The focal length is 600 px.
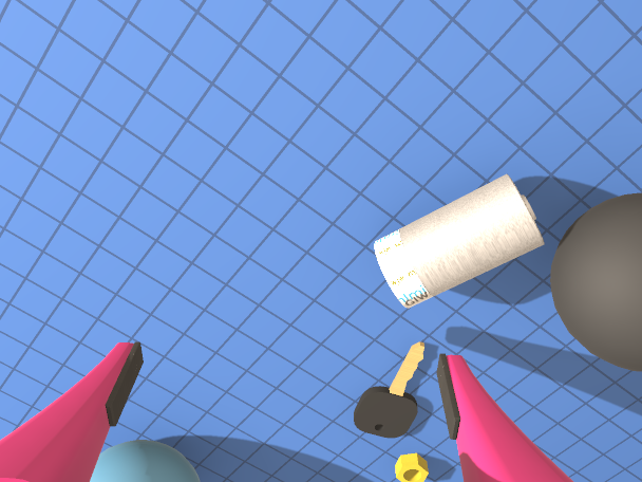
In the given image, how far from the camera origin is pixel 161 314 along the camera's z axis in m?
0.236

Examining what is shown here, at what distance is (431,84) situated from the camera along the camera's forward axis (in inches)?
7.41

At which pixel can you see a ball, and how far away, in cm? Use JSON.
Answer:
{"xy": [615, 281], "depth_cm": 16.9}

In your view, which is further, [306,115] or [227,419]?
[227,419]

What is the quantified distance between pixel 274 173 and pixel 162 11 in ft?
0.201

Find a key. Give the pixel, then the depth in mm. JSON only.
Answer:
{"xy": [390, 402], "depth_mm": 251}

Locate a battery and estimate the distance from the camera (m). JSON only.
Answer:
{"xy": [458, 242], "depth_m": 0.188}

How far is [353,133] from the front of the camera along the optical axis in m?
0.197

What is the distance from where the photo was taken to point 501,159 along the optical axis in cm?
20.0

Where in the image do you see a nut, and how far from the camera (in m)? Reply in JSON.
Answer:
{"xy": [411, 469], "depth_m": 0.276}

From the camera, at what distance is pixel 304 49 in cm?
18.4

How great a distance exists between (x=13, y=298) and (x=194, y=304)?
0.071 metres

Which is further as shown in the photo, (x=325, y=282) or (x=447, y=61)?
(x=325, y=282)

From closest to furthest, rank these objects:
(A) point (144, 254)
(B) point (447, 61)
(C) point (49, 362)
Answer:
(B) point (447, 61) < (A) point (144, 254) < (C) point (49, 362)

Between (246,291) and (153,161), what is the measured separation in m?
0.060

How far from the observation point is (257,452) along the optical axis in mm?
273

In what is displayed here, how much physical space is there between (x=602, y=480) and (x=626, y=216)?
0.163m

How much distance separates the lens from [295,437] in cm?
26.8

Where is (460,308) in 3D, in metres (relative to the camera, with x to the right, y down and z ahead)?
(0.054, 0.026, 0.231)

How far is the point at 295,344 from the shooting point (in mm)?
241

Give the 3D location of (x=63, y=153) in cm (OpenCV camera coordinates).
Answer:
(-8.7, -3.0, 20.3)
